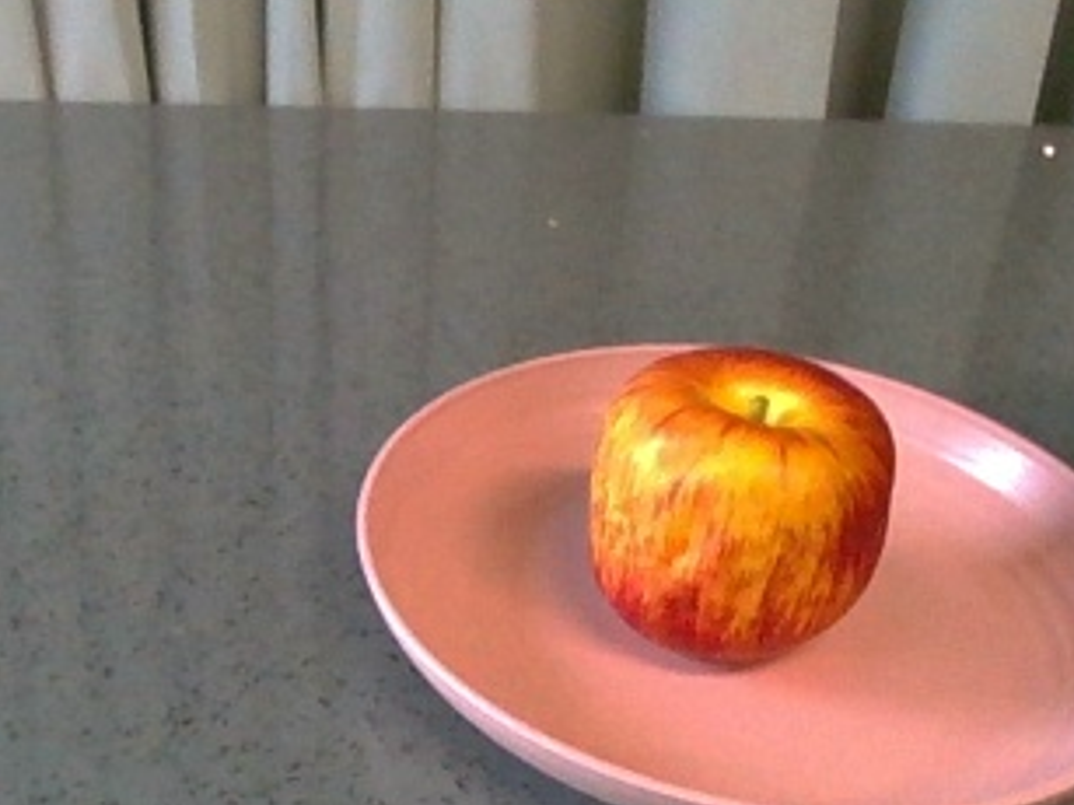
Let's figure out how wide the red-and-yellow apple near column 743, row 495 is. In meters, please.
Approximately 0.07 m.
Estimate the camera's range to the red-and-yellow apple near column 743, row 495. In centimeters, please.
The camera is 30 cm from the red-and-yellow apple near column 743, row 495.
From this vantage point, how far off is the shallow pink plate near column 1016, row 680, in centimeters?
Roughly 33 cm.
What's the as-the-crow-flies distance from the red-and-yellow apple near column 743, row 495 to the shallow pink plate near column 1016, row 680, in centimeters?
I get 9 cm.
